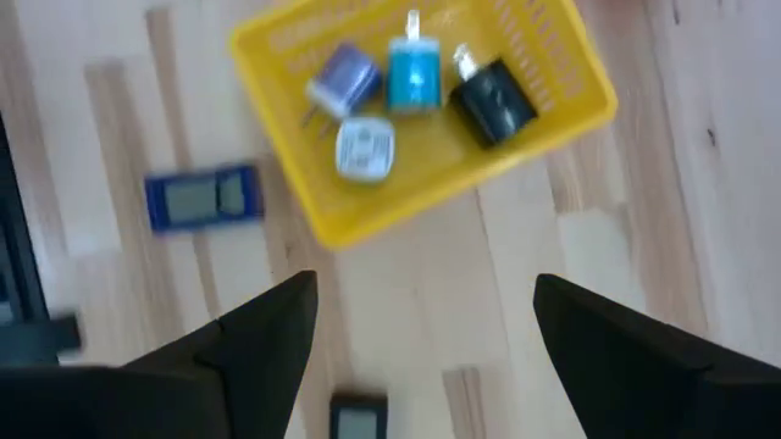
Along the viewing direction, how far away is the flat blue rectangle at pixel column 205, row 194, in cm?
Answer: Approx. 23.5 cm
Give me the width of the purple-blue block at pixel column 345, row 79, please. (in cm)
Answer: Approx. 3.0 cm
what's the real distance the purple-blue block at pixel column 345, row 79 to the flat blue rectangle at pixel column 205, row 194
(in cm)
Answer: Approx. 10.7 cm
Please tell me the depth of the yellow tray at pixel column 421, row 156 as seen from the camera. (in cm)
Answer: Approx. 23.9 cm
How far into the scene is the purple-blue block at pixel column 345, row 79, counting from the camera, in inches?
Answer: Approx. 8.3 in
